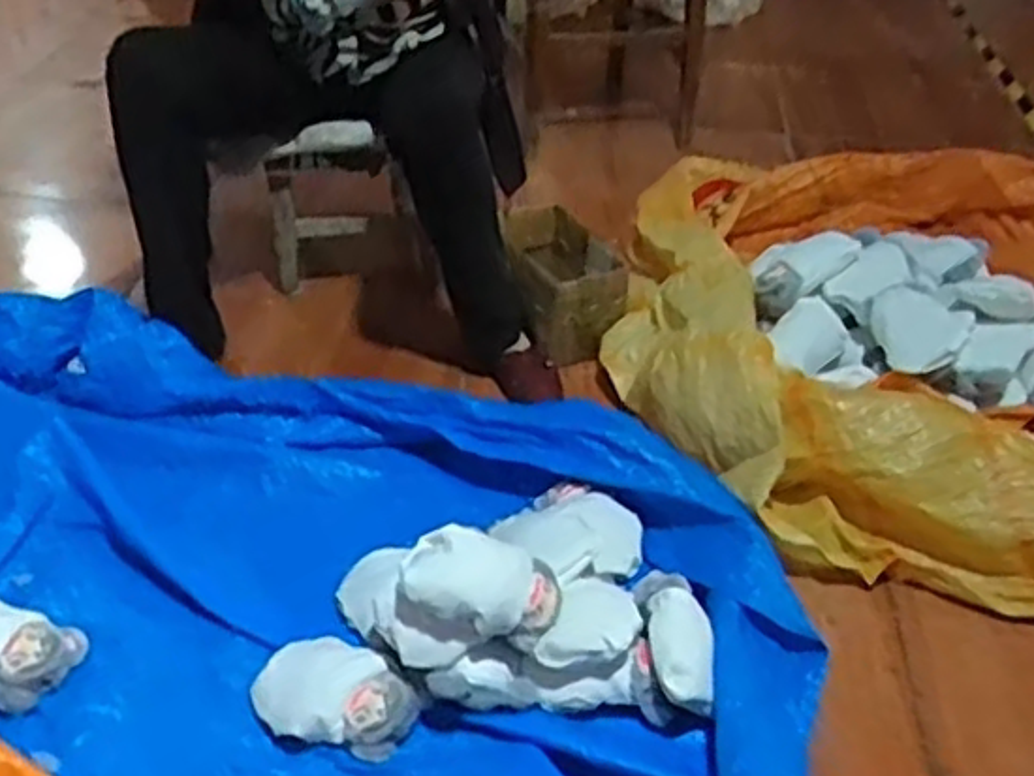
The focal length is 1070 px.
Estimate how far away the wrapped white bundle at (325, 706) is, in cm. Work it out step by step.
Opposite edges: (258, 673), (419, 717)
Real size ≈ 18.2 cm
Apparent size = √((419 - 258)² + (717 - 673)²) = 167 px
Distance = focal length · real size / apparent size = 1070 · 18.2 / 167 = 116.6 cm
